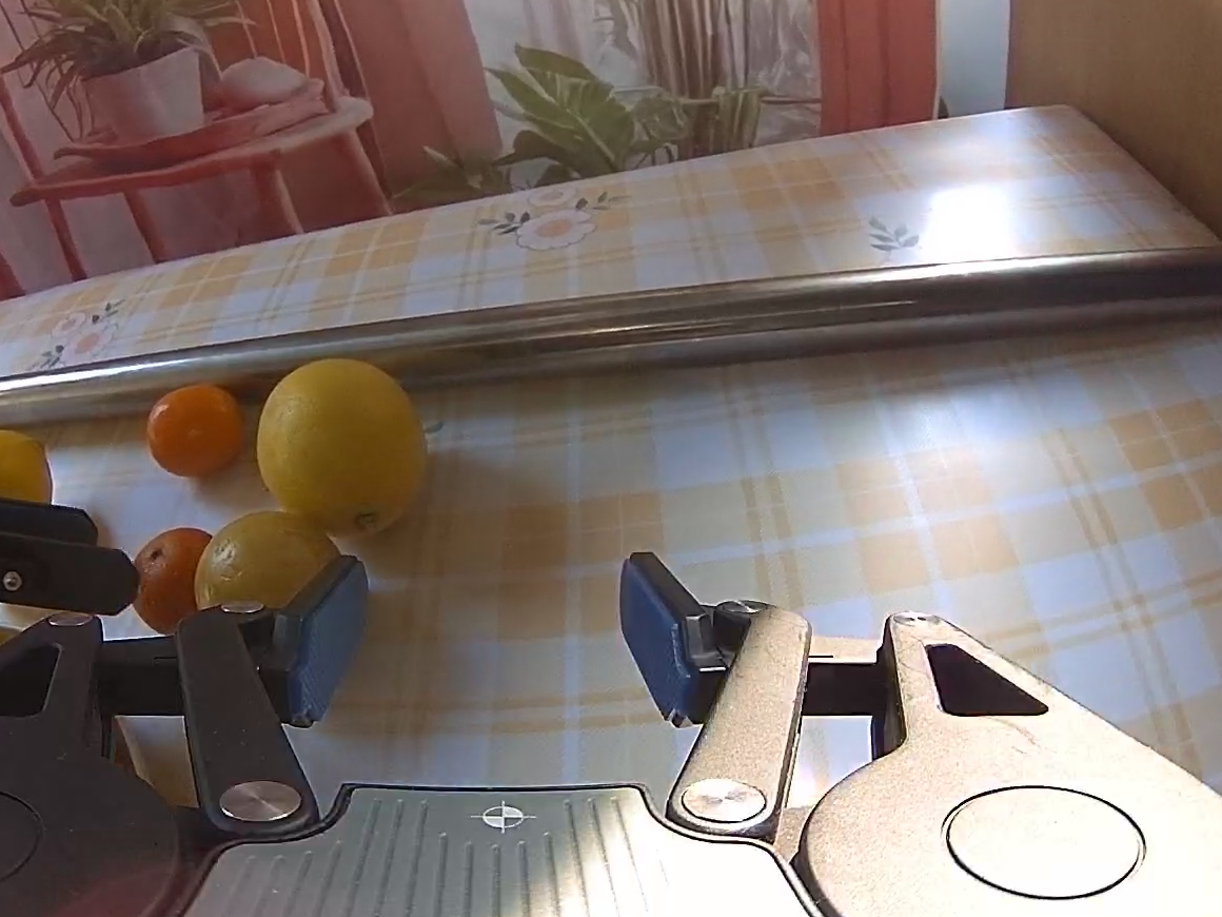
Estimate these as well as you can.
[request] In photo terms, if a rope tied to the yellow fruit @ (339, 446) is pulled rightwards, does the yellow fruit @ (339, 446) move away from the centre or toward the centre?
[reply] Toward the centre.
[request] If I poke the yellow-green fruit @ (263, 554) on its left side, will it slide toward the centre of the photo?
[reply] Yes.
